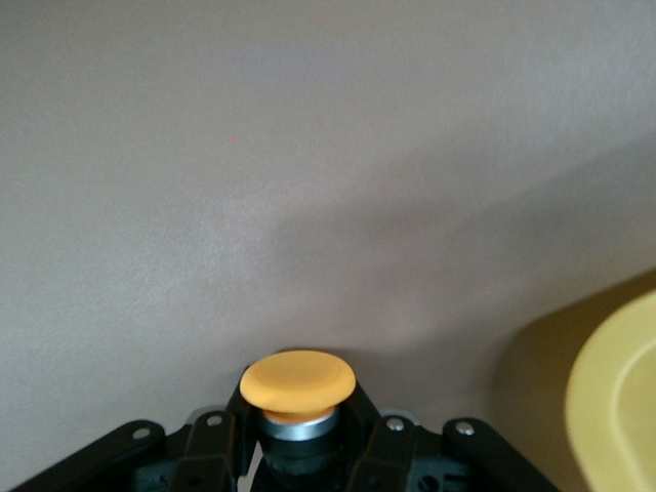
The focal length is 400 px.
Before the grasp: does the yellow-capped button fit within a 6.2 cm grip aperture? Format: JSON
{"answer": true}
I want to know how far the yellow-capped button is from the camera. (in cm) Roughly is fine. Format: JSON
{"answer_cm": 12}
